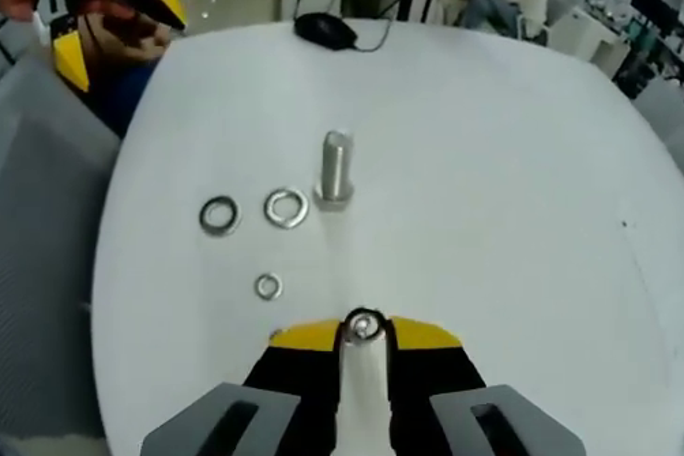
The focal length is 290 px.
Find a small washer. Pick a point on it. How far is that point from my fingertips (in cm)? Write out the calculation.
Where the fingertips would meet: pixel (363, 324), depth ≈ 12.5 cm
Small washer: pixel (285, 193), depth ≈ 23.3 cm
Forward = object depth - fingertip depth = 23.3 - 12.5 = 10.8 cm
Right of the fingertips ≈ -6.2 cm
Down from the fingertips ≈ -6.1 cm
Distance = √(forward² + right² + down²) = √(10.8² + (-6.2)² + (-6.1)²) = 13.9 cm
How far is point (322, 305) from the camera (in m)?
0.186
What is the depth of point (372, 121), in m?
0.297
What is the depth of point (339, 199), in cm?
22.4
